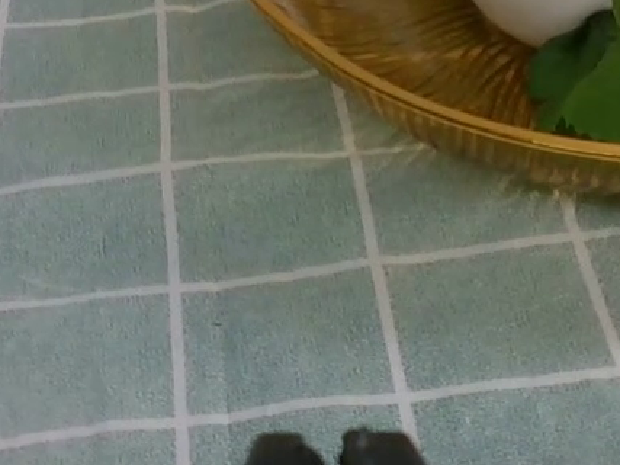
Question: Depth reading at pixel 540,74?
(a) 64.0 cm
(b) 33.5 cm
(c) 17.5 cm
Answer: (b)

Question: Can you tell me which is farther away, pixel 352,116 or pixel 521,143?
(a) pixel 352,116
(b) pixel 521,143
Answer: (a)

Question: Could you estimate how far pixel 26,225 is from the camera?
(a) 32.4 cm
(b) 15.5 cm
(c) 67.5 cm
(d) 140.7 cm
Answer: (a)

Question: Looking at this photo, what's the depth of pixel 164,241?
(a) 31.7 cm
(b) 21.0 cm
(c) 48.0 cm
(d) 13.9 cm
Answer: (a)

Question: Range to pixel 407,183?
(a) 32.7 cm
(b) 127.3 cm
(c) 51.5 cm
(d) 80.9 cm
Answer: (a)

